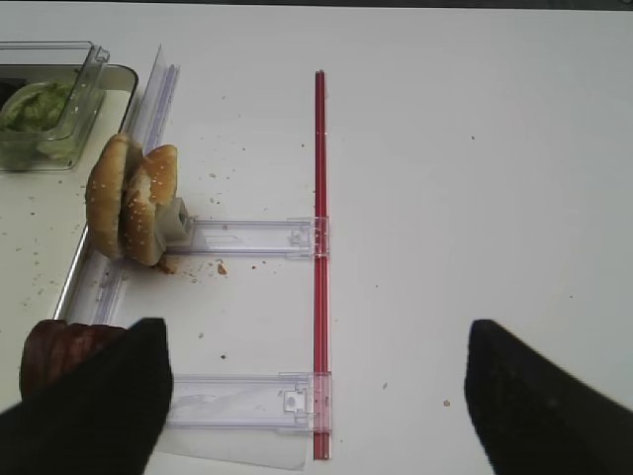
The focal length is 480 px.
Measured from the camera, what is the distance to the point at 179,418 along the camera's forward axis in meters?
0.322

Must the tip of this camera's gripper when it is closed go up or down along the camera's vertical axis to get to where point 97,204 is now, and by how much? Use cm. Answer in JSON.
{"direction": "up", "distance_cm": 4.5}

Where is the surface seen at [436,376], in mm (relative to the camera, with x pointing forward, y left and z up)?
(343, -83, -109)

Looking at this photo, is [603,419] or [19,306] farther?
[19,306]

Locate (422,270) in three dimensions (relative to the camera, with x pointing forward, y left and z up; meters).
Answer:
(0.395, -0.085, -0.039)

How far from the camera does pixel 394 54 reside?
57.1 centimetres

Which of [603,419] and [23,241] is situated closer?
[603,419]

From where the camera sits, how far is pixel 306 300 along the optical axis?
14.78 inches

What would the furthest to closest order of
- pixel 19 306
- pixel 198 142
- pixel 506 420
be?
pixel 198 142 → pixel 19 306 → pixel 506 420

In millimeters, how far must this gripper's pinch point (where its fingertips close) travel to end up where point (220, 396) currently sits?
238

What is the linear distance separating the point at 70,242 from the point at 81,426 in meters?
0.362

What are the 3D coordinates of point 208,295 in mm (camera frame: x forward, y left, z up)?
(376, 86, -57)

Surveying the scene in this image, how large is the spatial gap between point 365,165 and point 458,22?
282mm

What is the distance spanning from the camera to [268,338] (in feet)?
1.167

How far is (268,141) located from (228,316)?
0.627ft

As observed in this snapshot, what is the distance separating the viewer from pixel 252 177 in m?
0.451

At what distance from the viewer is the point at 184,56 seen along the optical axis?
0.558 metres

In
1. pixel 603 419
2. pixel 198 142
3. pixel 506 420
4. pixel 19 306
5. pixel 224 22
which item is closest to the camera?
pixel 603 419

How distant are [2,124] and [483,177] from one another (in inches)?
17.58

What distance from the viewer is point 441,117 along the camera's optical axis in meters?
0.507

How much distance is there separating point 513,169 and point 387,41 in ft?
0.765

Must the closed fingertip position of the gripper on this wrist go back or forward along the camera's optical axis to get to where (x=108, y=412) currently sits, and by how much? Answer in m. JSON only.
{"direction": "back", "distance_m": 0.031}

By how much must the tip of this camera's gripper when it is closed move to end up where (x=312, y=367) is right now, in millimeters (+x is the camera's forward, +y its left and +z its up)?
(225, 5, -70)

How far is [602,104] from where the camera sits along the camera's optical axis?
524 mm

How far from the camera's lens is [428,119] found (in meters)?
0.505

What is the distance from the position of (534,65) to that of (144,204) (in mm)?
467

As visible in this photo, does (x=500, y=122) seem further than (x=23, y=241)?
Yes
